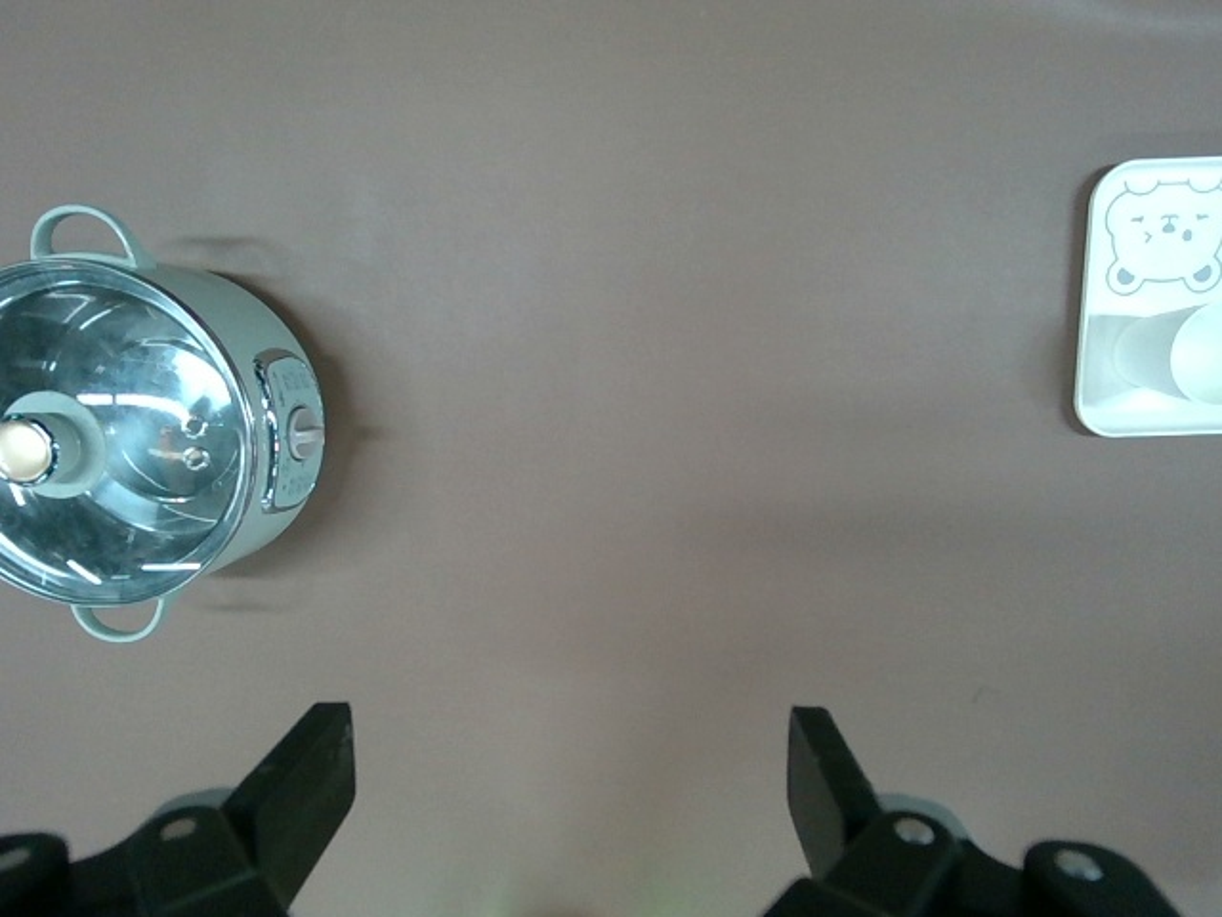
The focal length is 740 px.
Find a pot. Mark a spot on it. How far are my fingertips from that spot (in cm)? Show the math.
Where the fingertips would meet: at (570, 746), depth ≈ 16.4 cm
Pot: at (163, 400), depth ≈ 56.2 cm
Forward = object depth - fingertip depth = 56.2 - 16.4 = 39.8 cm
Right of the fingertips ≈ -33.7 cm
Down from the fingertips ≈ -11.3 cm
Distance = √(forward² + right² + down²) = √(39.8² + (-33.7)² + (-11.3)²) = 53.4 cm
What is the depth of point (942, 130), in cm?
58.9
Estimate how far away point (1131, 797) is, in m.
0.684
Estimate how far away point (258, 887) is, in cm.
8.8
